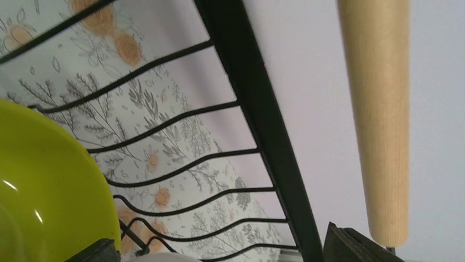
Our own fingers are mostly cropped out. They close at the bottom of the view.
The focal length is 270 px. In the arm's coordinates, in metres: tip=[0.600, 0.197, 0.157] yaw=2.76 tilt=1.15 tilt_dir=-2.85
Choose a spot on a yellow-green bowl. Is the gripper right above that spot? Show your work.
Yellow-green bowl: pixel (29, 208)
Where the gripper would land: (34, 231)
Gap right in the image ≈ -0.004 m
Gap up in the image ≈ 0.013 m
Image right, in the arm's axes = (cos(yaw), sin(yaw)) = (cos(2.76), sin(2.76)) = (-0.928, 0.372)
Image up, in the arm's axes = (-sin(yaw), cos(yaw)) = (-0.372, -0.928)
Move = gap right · image right + gap up · image up = -0.004 · (-0.928, 0.372) + 0.013 · (-0.372, -0.928) = (-0.001, -0.014) m
Goal = tip + move = (0.600, 0.197) + (-0.001, -0.014) = (0.599, 0.183) m
Length of the move = √((-0.001)² + (-0.014)²) = 0.014 m
Lined up (within 0.02 m)? 0.014 < 0.02, so yes
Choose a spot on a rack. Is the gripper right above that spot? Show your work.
Rack: pixel (222, 13)
Where the gripper would land: (34, 231)
Gap right in the image ≈ -0.017 m (measured in the arm's xy plane; from this camera angle, the point appears right of the landing spot)
Gap up in the image ≈ 0.077 m
Image right, in the arm's axes = (cos(yaw), sin(yaw)) = (cos(2.76), sin(2.76)) = (-0.928, 0.372)
Image up, in the arm's axes = (-sin(yaw), cos(yaw)) = (-0.372, -0.928)
Move = gap right · image right + gap up · image up = -0.017 · (-0.928, 0.372) + 0.077 · (-0.372, -0.928) = (-0.013, -0.078) m
Goal = tip + move = (0.600, 0.197) + (-0.013, -0.078) = (0.587, 0.119) m
Length of the move = √((-0.013)² + (-0.078)²) = 0.079 m
Lined up (within 0.02 m)? 0.079 ≥ 0.02, so no
